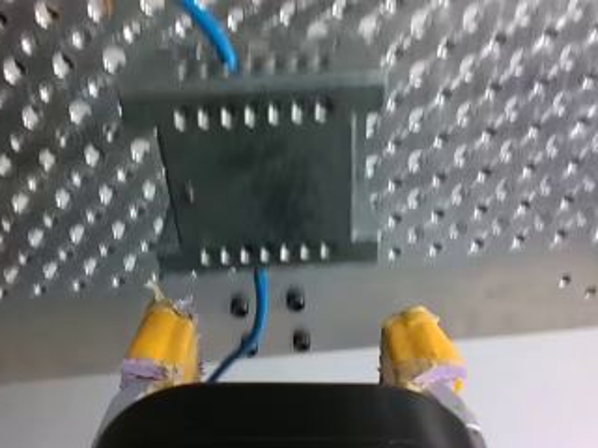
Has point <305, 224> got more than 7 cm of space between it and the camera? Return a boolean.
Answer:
true
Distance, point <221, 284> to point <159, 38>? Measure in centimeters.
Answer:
12.4 cm
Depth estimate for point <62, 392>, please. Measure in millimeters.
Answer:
451 mm
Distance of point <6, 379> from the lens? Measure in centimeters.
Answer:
31.6 cm
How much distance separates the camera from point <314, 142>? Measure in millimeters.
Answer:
125 mm
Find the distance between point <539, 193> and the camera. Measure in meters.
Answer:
0.265 m
